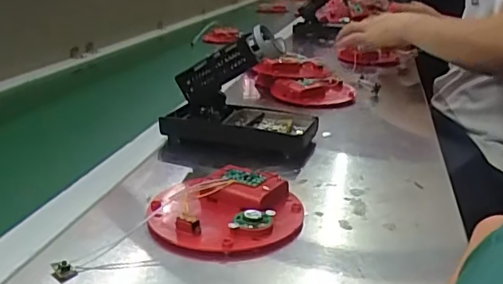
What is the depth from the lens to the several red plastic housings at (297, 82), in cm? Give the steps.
Edges: (256, 78), (354, 89)
Actual size parallel to the image plane ≈ 14.5 cm
Apparent size = sqrt((354 - 256)^2 + (89 - 78)^2) = 99 px
Focal length ≈ 520 px
Distance = focal length * actual size / apparent size = 520 * 14.5 / 99 = 76.2 cm
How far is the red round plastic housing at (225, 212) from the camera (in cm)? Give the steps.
Edges: (153, 236), (289, 184)
Actual size parallel to the image plane ≈ 11.4 cm
Apparent size = sqrt((289 - 153)^2 + (236 - 184)^2) = 146 px
Distance = focal length * actual size / apparent size = 520 * 11.4 / 146 = 40.6 cm
